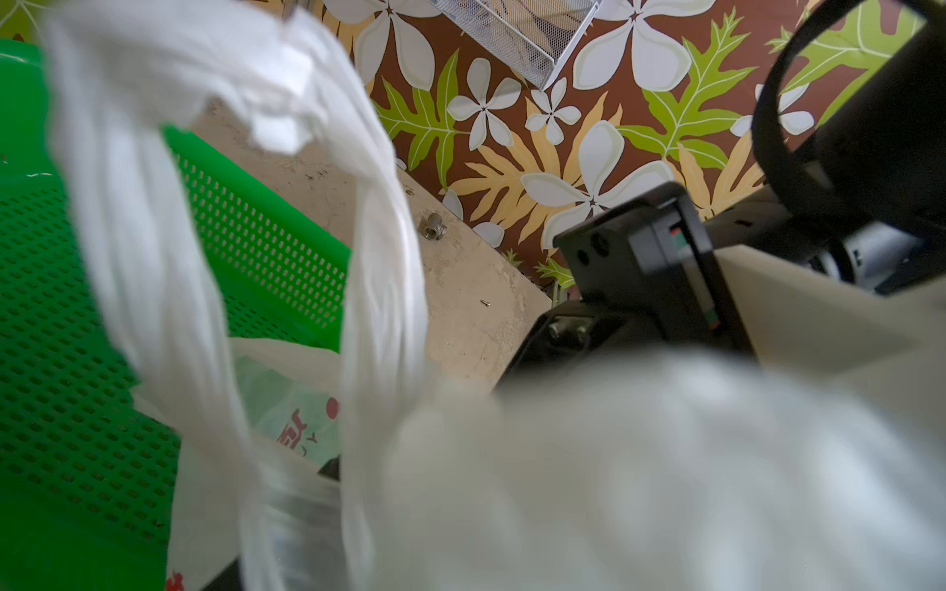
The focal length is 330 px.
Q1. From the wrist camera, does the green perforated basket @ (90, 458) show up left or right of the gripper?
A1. left

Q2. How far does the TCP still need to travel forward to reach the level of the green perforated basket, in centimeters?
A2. approx. 8.7 centimetres

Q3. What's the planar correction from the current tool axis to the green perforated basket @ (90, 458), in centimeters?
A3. 25.2 centimetres left and 10.5 centimetres down

